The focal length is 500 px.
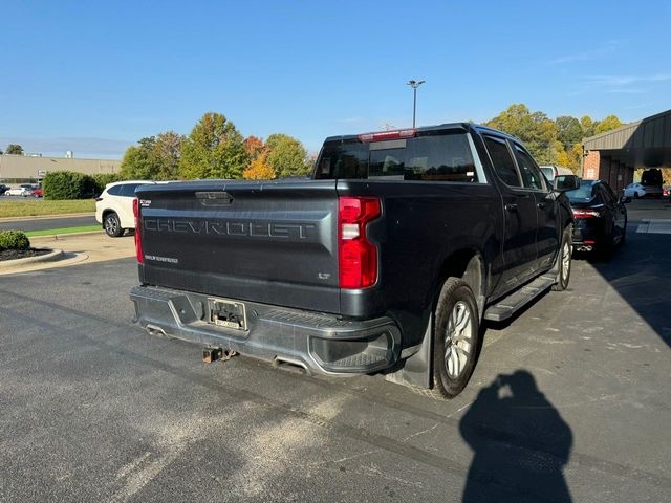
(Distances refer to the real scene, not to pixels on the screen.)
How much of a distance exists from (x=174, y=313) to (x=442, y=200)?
6.78 ft

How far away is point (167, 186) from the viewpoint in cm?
377

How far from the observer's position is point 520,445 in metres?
3.10

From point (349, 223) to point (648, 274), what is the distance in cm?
795

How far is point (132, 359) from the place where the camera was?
4711mm

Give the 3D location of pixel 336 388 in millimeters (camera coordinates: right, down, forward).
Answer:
(4, 1091, 4016)

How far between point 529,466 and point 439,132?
291 cm

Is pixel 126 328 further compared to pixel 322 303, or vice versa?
pixel 126 328

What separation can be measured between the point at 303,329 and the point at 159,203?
170 cm

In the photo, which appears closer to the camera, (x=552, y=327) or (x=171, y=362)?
(x=171, y=362)

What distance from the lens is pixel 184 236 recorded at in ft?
12.0

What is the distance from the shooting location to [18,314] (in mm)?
6305

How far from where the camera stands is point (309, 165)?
7994 cm

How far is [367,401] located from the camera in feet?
12.3

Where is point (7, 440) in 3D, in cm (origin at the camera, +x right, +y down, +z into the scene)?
(-211, 122, 325)

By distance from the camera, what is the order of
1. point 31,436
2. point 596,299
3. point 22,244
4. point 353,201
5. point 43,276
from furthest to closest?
1. point 22,244
2. point 43,276
3. point 596,299
4. point 31,436
5. point 353,201

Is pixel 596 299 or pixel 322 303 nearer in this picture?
pixel 322 303

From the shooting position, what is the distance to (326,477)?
2.80 metres

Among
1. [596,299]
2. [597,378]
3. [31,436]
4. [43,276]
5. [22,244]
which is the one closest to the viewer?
[31,436]

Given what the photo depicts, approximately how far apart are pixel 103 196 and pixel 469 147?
543 inches

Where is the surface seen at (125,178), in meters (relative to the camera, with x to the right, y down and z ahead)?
(-21.88, -7.59, 52.41)

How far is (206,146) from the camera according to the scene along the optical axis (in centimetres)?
5606

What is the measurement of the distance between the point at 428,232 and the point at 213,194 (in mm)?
1458
